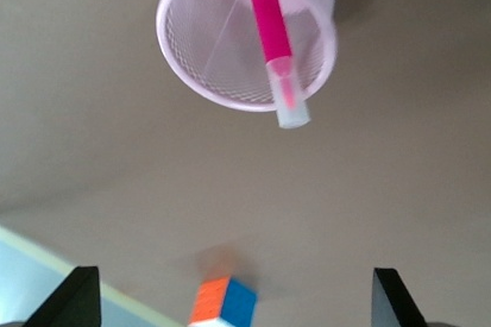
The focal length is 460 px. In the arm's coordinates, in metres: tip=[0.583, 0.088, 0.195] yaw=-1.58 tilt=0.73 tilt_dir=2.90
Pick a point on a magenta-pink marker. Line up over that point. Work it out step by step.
Magenta-pink marker: at (270, 39)
Where the gripper would land: (286, 75)
Gap right in the picture ≈ -0.011 m
Gap up in the picture ≈ 0.011 m
Picture right, in the arm's axes = (cos(yaw), sin(yaw)) = (cos(-1.58), sin(-1.58)) = (-0.009, -1.000)
Picture up, in the arm's axes = (-sin(yaw), cos(yaw)) = (1.000, -0.009)
Move = gap right × picture right + gap up × picture up = -0.011 × (-0.009, -1.000) + 0.011 × (1.000, -0.009) = (0.011, 0.011) m
New position = tip + move = (0.583, 0.088) + (0.011, 0.011) = (0.594, 0.099) m
Distance to move = √(0.011² + 0.011²) = 0.016 m
Lined up before moving (within 0.02 m)? 0.016 < 0.02, so yes
